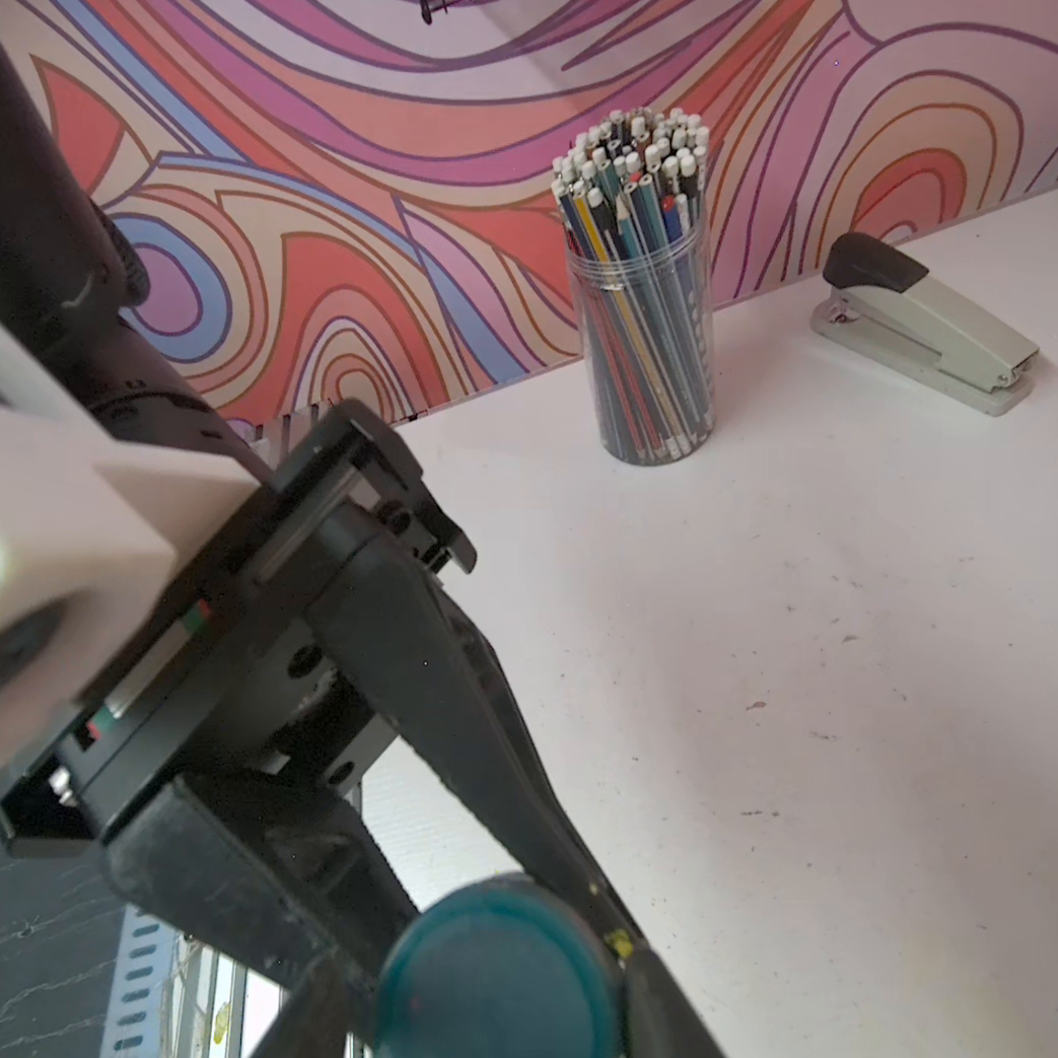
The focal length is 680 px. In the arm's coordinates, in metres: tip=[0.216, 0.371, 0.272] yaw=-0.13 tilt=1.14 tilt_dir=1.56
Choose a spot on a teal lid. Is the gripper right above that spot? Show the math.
Teal lid: pixel (496, 1037)
Spot straight below the gripper: (492, 990)
Offset right in the image ~ 0.002 m
Offset up in the image ~ -0.006 m
Image right, in the arm's axes = (cos(yaw), sin(yaw)) = (cos(-0.13), sin(-0.13)) = (0.992, -0.130)
Image up, in the arm's axes = (-sin(yaw), cos(yaw)) = (0.130, 0.992)
Move = offset right * image right + offset up * image up = 0.002 * (0.992, -0.130) + (-0.006) * (0.130, 0.992) = (0.001, -0.006) m
Target = tip + move = (0.216, 0.371) + (0.001, -0.006) = (0.217, 0.365) m
Length of the move = sqrt(0.001**2 + (-0.006)**2) = 0.006 m
Lined up (within 0.02 m)? 0.006 < 0.02, so yes
